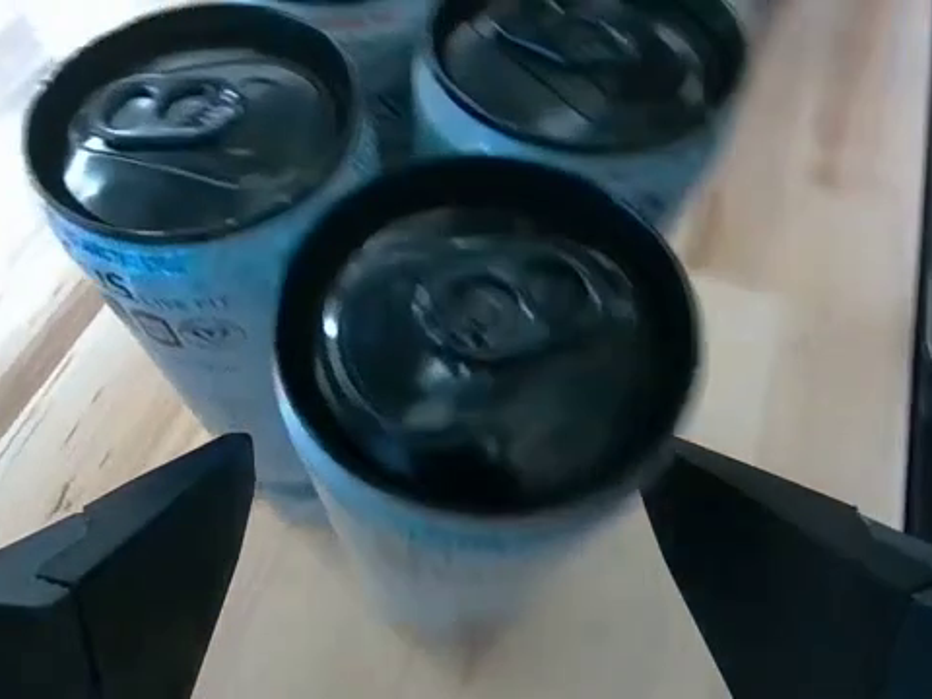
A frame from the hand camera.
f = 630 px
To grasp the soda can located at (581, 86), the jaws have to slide right.
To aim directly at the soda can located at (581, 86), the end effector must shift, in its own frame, up.
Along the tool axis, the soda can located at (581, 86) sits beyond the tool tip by 1.3 cm.
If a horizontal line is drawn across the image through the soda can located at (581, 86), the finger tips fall below it.
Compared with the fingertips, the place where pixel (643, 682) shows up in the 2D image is lower.
